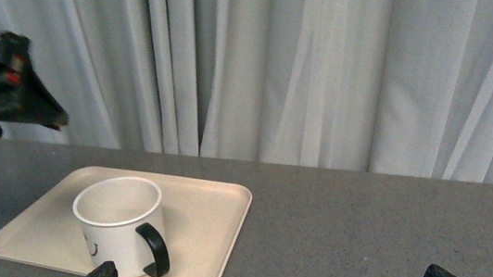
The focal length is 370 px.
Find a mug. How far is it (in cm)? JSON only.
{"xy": [117, 210], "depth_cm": 45.1}
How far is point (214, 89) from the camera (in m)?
0.590
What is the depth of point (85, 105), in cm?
67.7
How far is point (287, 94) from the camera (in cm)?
54.9
